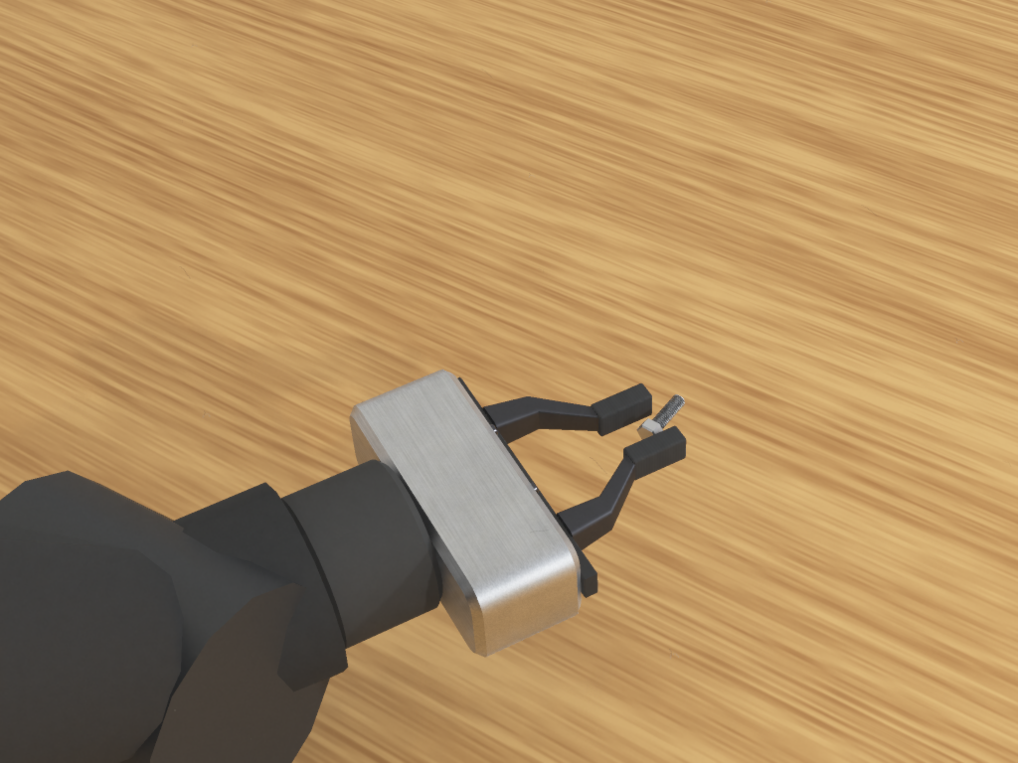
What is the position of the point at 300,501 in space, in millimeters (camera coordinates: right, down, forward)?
(-78, 45, 698)

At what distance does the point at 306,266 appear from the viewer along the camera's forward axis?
101.2cm

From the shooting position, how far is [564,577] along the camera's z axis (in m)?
0.688

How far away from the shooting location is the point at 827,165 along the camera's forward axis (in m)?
1.090

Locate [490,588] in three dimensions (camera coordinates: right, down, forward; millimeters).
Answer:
(-7, 76, 678)

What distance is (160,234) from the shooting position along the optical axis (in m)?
1.038

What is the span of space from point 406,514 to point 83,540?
11.8 cm

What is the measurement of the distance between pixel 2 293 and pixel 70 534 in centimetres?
36.0

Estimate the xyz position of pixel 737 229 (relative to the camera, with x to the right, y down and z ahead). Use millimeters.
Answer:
(127, -85, 1037)

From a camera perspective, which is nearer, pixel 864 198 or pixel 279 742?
pixel 279 742

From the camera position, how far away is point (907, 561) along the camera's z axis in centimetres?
82.8

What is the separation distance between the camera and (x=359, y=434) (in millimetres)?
741

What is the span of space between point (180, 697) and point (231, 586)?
0.142 ft

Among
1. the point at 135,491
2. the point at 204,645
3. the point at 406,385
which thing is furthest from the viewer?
the point at 135,491

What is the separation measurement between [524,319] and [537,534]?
0.295 m

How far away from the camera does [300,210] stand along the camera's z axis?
1.057 meters

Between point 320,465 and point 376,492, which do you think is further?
point 320,465

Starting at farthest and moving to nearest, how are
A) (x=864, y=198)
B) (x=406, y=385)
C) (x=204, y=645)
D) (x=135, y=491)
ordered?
(x=864, y=198)
(x=135, y=491)
(x=406, y=385)
(x=204, y=645)

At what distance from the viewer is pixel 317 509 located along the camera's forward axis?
69.2 cm

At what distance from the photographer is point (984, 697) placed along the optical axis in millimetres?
764

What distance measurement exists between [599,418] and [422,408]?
0.073 metres

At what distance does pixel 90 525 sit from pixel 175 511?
18.6 centimetres
